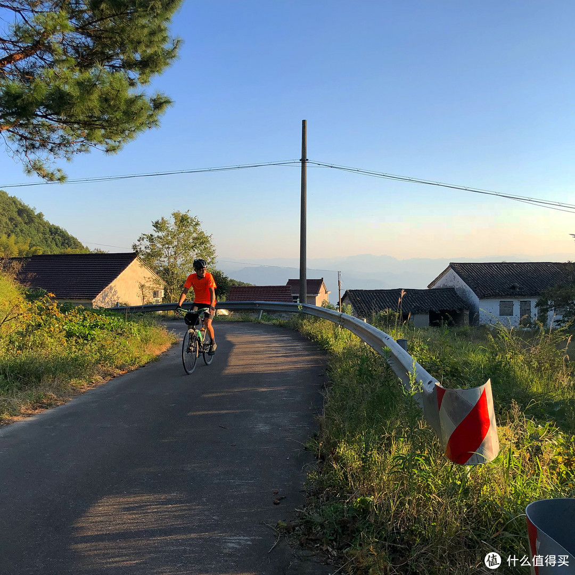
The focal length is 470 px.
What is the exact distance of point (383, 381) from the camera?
558 centimetres

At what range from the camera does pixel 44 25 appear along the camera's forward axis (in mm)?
9500

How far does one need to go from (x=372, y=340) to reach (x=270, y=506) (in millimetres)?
4127

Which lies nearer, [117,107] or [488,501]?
[488,501]

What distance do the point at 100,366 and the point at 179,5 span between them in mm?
9055

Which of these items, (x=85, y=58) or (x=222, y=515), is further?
(x=85, y=58)

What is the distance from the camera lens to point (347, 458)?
3.85 meters

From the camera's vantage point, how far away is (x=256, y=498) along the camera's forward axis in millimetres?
3686

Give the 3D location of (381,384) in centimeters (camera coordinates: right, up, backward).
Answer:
(109, -112, -550)

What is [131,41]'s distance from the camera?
11.3 meters

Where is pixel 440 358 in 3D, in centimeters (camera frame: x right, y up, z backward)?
(228, -106, -709)

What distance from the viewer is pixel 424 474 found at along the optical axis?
3111 mm

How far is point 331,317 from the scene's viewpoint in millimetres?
11398

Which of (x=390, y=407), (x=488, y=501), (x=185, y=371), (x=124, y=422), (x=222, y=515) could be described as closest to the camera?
(x=488, y=501)

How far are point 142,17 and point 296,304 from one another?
9083 mm

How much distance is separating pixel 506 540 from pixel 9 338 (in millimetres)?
8590

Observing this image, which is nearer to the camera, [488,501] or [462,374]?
[488,501]

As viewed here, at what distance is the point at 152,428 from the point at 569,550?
4244 mm

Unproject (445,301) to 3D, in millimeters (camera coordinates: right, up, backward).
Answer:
(17953, -1605, -53906)

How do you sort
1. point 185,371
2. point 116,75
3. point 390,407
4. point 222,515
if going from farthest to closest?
point 116,75, point 185,371, point 390,407, point 222,515

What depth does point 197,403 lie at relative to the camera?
634 cm

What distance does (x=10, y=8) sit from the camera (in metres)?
10.0

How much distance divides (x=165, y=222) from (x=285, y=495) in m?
47.5
